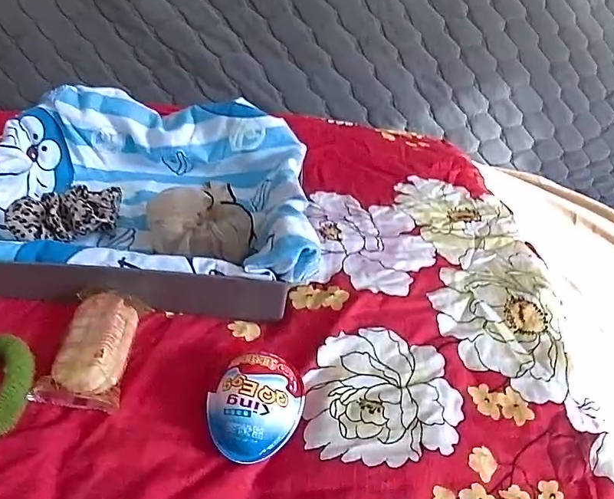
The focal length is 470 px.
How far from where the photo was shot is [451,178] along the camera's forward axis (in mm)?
554

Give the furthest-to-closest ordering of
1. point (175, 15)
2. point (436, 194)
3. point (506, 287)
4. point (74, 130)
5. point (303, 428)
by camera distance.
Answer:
point (175, 15), point (436, 194), point (74, 130), point (506, 287), point (303, 428)

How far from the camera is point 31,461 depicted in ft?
0.683

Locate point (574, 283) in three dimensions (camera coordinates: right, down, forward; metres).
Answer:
(0.315, 0.017, 0.490)

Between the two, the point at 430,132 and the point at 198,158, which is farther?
the point at 430,132

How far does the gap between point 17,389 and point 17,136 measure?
0.314 m

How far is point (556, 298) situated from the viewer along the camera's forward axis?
0.388m

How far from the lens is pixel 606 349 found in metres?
0.364

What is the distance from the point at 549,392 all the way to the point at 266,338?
0.692 feet

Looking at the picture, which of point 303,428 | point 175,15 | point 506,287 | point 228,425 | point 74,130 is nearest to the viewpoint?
point 228,425

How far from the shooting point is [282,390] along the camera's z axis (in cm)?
24.2

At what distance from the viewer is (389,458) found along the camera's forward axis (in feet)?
0.796

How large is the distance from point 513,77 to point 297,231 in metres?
0.623

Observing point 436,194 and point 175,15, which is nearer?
point 436,194

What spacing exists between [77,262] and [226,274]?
10.8 centimetres

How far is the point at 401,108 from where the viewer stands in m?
0.741

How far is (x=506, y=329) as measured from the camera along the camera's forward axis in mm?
354

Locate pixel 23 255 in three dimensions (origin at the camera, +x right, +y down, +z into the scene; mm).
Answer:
(-207, -6, 305)

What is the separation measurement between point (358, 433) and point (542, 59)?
0.746 metres

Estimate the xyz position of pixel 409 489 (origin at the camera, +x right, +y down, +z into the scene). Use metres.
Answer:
(0.060, 0.125, 0.228)

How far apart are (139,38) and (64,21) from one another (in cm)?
13.0

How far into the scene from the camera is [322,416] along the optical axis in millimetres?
265

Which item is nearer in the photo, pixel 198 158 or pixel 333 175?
pixel 198 158
